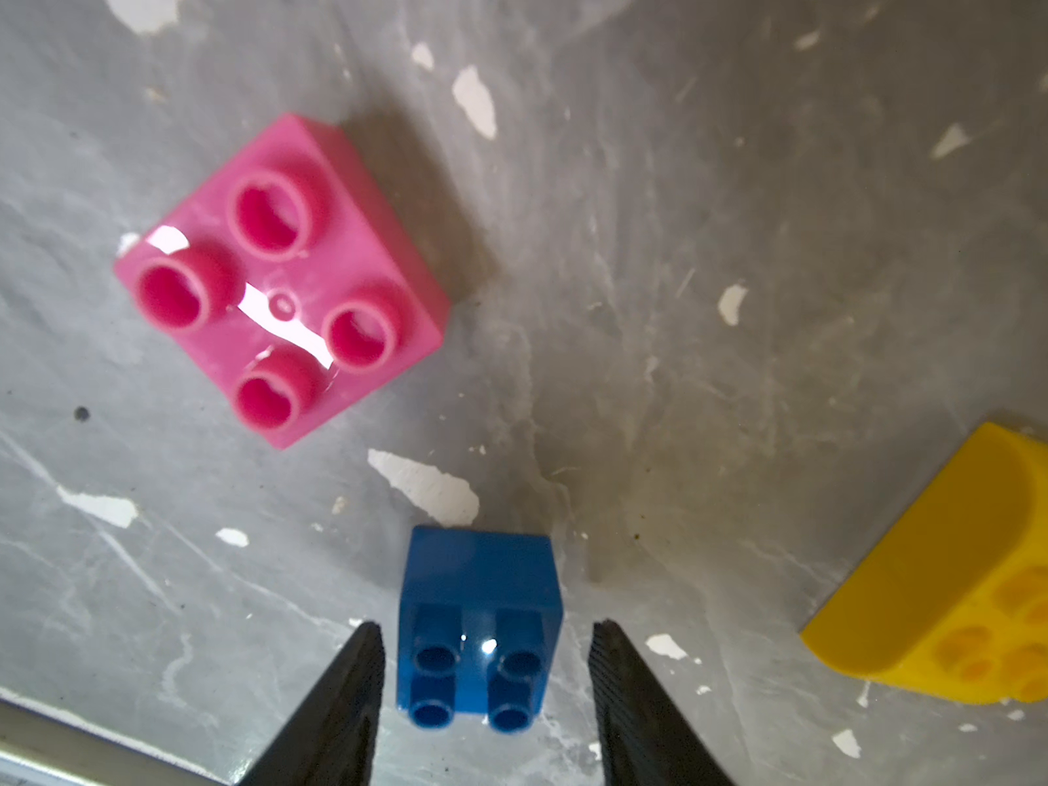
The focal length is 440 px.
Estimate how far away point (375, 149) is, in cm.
7.1
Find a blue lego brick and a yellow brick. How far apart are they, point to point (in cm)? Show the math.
Blue lego brick: pixel (480, 632), depth ≈ 8.9 cm
Yellow brick: pixel (959, 585), depth ≈ 9.1 cm
Difference across the image ≈ 9.9 cm
Depth difference = 9.1 − 8.9 = 0.2 cm
Total distance = √(difference across the image² + depth difference²) = √(9.9² + 0.2²) = 9.9 cm
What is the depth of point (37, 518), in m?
0.099
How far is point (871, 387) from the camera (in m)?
0.090
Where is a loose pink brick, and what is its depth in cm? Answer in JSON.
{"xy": [281, 278], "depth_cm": 6.0}
